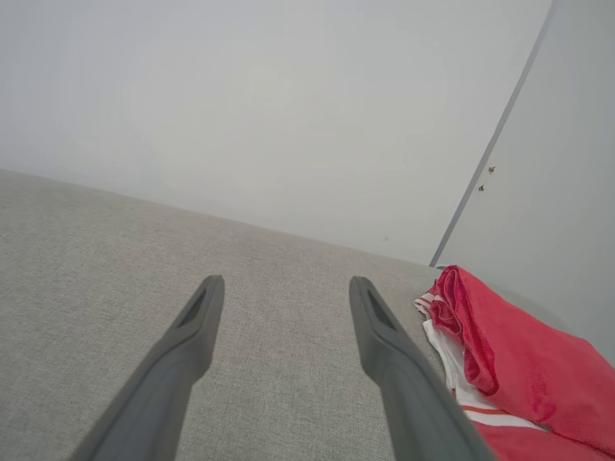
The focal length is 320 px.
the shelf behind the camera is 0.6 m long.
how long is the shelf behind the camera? the shelf behind the camera is 0.6 m long.
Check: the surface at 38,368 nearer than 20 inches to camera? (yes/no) yes
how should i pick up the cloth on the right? pinch a raised fold of the fabric and lift it slowly so it doesn't snag or slip.
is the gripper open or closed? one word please open
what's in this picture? a crumpled red and white cloth lies on a grey surface near a pale wall, with two dark gripper fingers in front.
